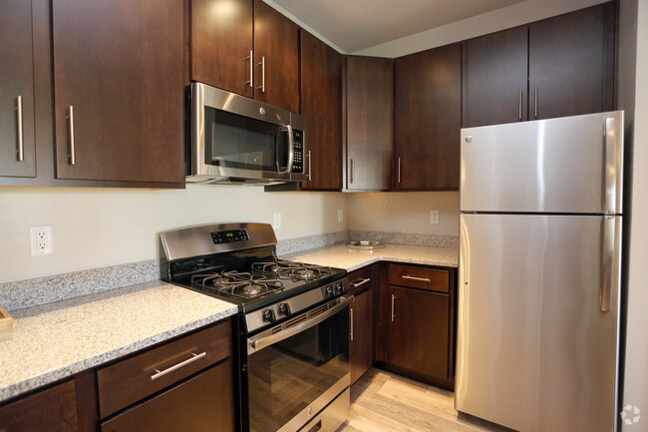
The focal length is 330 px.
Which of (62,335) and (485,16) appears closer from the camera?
(62,335)

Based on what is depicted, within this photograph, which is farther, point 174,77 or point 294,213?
point 294,213

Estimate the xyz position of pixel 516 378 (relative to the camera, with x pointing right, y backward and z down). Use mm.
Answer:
(1000, -1710, 843)

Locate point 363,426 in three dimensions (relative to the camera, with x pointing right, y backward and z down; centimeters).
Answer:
(22, -187, 119)

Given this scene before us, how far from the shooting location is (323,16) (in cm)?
239

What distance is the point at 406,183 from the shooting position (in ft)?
8.07

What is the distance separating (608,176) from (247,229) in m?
1.83

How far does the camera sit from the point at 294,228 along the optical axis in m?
2.50

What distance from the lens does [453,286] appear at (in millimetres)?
2045

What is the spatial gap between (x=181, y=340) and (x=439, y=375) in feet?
5.63

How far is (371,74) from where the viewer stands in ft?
8.04

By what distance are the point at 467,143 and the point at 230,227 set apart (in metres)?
1.41

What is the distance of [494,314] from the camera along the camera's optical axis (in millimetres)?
1746

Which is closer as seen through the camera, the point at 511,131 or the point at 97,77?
the point at 97,77

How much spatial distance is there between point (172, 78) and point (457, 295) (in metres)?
1.92

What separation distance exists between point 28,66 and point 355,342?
1.96 meters

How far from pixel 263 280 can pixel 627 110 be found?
1954 millimetres

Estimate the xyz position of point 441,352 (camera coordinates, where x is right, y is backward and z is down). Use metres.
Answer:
(0.74, -2.10, 0.87)

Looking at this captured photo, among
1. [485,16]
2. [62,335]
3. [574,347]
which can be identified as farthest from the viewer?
[485,16]

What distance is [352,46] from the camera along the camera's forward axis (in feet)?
9.55

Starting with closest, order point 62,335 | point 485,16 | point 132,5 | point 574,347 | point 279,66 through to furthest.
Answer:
point 62,335
point 132,5
point 574,347
point 279,66
point 485,16

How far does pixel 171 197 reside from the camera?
1720 millimetres

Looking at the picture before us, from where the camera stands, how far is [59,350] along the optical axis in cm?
89
